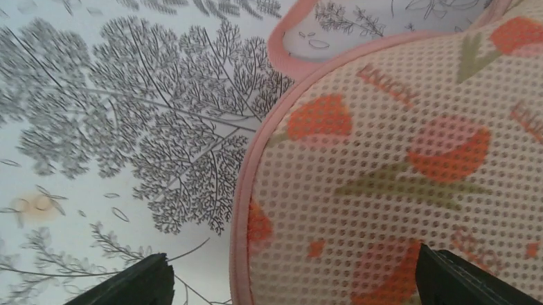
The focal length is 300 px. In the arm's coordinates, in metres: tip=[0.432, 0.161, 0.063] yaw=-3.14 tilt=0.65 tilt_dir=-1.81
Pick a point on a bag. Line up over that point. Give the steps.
Bag: pixel (419, 147)
Going straight down, the gripper lands at: (300, 270)
Gap right in the picture ~ 0.038 m
Gap up in the picture ~ 0.039 m
Picture right, in the arm's axes = (cos(yaw), sin(yaw)) = (cos(-3.14), sin(-3.14)) = (-1.000, -0.002)
Picture up, in the arm's axes = (-sin(yaw), cos(yaw)) = (0.002, -1.000)
Move = gap right * picture right + gap up * picture up = 0.038 * (-1.000, -0.002) + 0.039 * (0.002, -1.000) = (-0.038, -0.039) m
New position = tip + move = (0.432, 0.161) + (-0.038, -0.039) = (0.394, 0.122) m
Length of the move = sqrt((-0.038)**2 + (-0.039)**2) = 0.054 m
Lined up already (within 0.02 m)? 0.054 >= 0.02, so no
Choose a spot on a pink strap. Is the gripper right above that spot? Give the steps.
Pink strap: pixel (294, 68)
Going straight down, the gripper lands at: (300, 270)
Gap right in the picture ~ 0.004 m
Gap up in the picture ~ 0.093 m
Picture right, in the arm's axes = (cos(yaw), sin(yaw)) = (cos(-3.14), sin(-3.14)) = (-1.000, -0.002)
Picture up, in the arm's axes = (-sin(yaw), cos(yaw)) = (0.002, -1.000)
Move = gap right * picture right + gap up * picture up = 0.004 * (-1.000, -0.002) + 0.093 * (0.002, -1.000) = (-0.004, -0.093) m
New position = tip + move = (0.432, 0.161) + (-0.004, -0.093) = (0.428, 0.068) m
Length of the move = sqrt((-0.004)**2 + (-0.093)**2) = 0.093 m
Lined up (within 0.02 m)? 0.093 >= 0.02, so no
